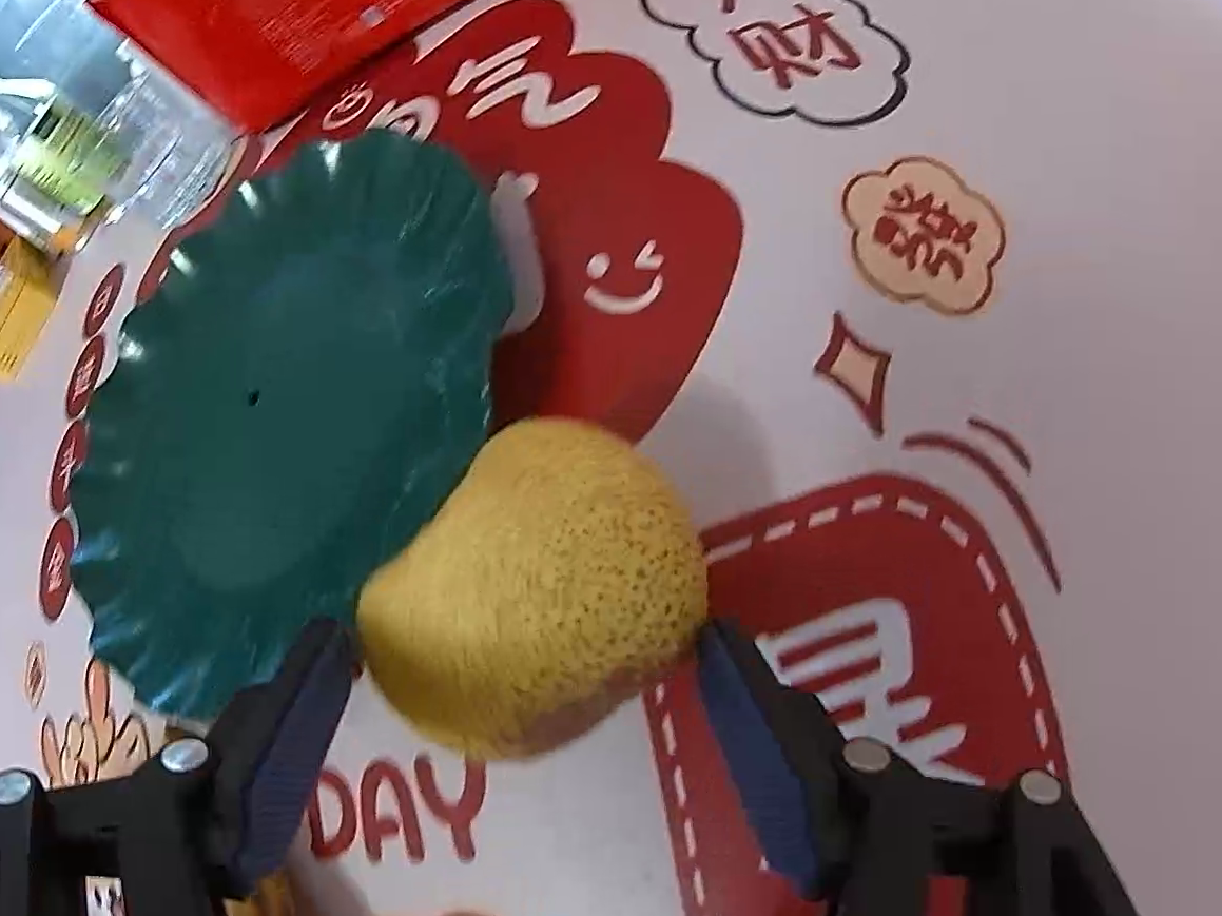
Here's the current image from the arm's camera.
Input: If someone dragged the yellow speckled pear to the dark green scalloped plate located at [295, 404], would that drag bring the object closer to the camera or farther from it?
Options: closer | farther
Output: farther
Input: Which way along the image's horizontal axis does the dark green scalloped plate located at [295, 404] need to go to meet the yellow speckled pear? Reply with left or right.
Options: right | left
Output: right
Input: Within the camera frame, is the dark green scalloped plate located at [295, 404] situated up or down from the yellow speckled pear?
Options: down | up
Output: up
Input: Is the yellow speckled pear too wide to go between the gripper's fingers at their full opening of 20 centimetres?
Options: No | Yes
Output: No
